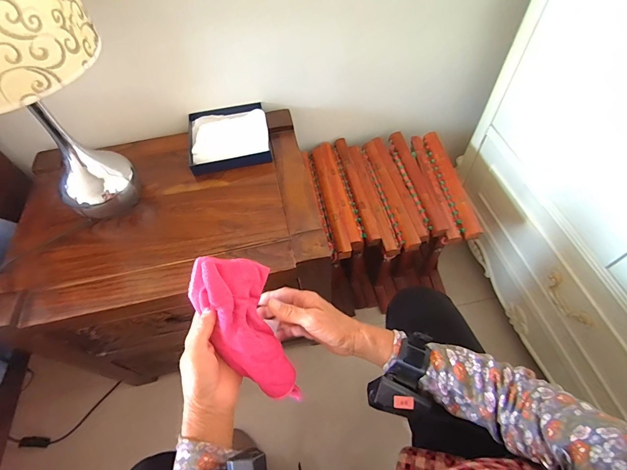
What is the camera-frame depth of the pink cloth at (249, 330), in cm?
38.6
